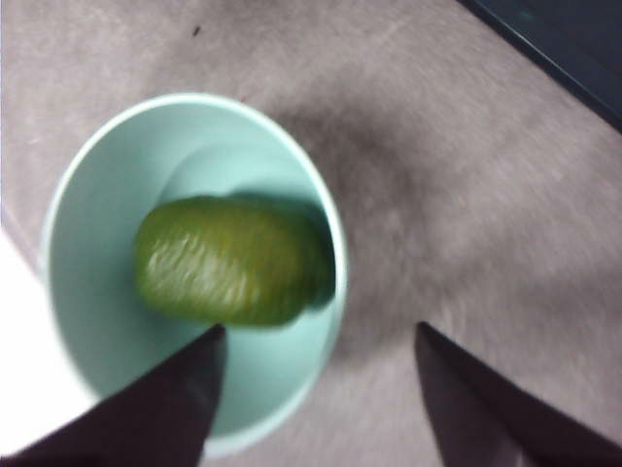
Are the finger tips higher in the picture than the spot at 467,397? Yes.
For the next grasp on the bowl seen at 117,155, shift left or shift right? Left, I think.
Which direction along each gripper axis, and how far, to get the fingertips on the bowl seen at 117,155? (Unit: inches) It's 3.1 inches to the left, 1.5 inches up and 2.5 inches forward in the gripper's frame.
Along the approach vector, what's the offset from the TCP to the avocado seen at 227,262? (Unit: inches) That'd be 1.4 inches.
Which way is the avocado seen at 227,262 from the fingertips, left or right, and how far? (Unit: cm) 3.3 centimeters to the left, roughly.
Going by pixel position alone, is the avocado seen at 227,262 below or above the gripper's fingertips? The avocado seen at 227,262 appears above the gripper's fingertips in the photo.
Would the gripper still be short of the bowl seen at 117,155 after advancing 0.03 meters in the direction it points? Yes
